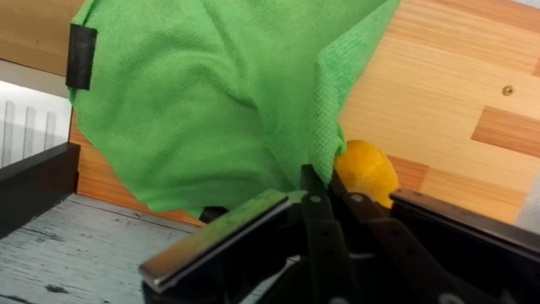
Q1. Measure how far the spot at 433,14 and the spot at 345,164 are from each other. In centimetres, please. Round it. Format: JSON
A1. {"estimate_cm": 16}

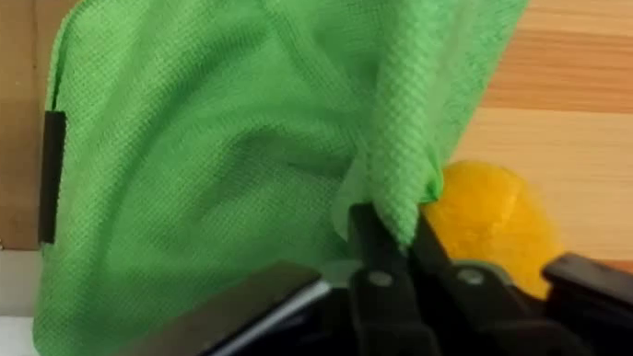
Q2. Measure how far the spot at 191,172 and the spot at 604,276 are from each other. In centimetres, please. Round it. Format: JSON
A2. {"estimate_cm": 11}

